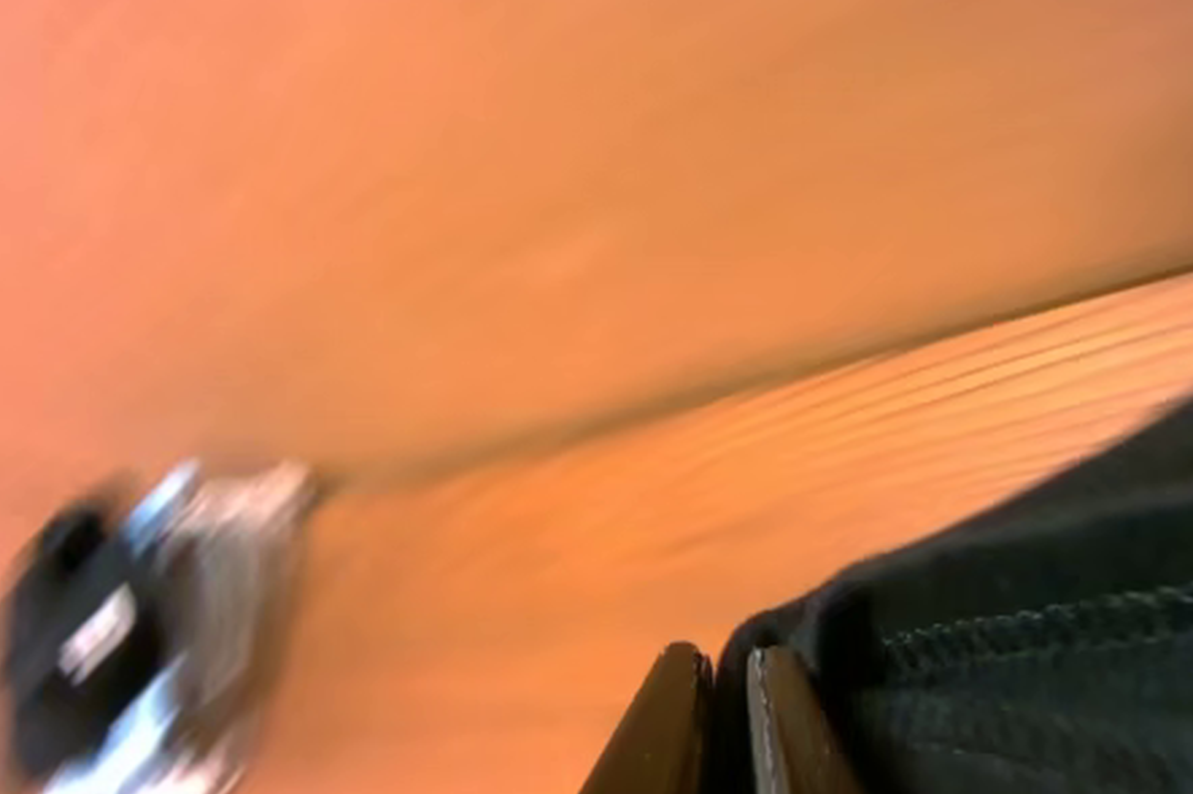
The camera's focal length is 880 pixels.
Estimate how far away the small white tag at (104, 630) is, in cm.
58.1
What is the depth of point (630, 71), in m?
0.292
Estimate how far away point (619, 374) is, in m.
0.511
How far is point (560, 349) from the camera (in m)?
0.488
